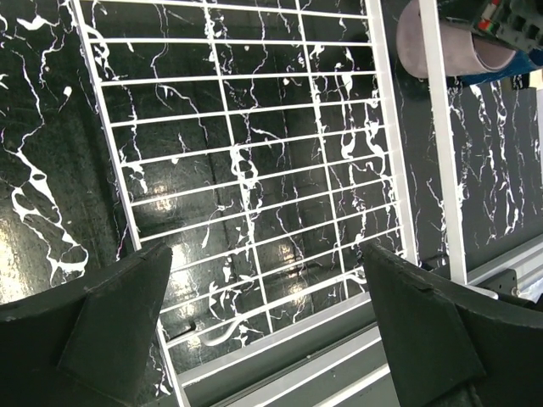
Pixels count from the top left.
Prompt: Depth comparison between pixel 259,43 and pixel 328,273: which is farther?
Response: Comparing pixel 259,43 with pixel 328,273, the object at greater depth is pixel 328,273.

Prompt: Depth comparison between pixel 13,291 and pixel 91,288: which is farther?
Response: Comparing pixel 13,291 with pixel 91,288, the object at greater depth is pixel 13,291.

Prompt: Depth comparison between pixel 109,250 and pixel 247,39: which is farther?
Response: Comparing pixel 109,250 with pixel 247,39, the object at greater depth is pixel 247,39.

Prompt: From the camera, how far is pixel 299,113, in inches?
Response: Along the camera's viewing axis, pixel 299,113 is 13.2 in out.

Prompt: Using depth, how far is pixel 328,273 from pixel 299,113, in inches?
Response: The actual distance between pixel 328,273 and pixel 299,113 is close to 6.8 in.

